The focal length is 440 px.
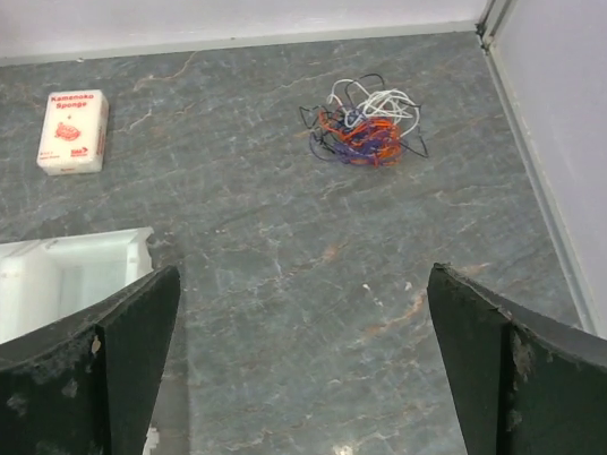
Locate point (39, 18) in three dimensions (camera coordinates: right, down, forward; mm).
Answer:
(-359, -284, 596)

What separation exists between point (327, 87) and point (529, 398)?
57.5 centimetres

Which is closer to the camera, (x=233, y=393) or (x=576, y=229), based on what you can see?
(x=233, y=393)

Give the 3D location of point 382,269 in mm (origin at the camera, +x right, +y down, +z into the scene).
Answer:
(90, 48, 506)

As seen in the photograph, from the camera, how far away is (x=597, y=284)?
0.496 meters

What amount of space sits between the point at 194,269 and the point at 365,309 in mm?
197

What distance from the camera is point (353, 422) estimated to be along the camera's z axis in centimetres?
44.2

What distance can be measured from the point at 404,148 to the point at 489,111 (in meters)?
0.138

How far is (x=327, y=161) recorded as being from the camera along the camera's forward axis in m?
0.564

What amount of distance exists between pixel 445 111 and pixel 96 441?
1.945ft

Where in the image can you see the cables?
(366, 130)

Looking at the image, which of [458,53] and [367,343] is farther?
[458,53]

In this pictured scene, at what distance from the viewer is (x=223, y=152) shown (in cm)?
56.8

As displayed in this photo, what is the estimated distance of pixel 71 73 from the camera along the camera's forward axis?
24.39 inches

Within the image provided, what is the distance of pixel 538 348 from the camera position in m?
0.081

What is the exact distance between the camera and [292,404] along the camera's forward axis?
44.9cm

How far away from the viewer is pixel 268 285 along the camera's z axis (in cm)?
49.8

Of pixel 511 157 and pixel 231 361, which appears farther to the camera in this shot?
pixel 511 157
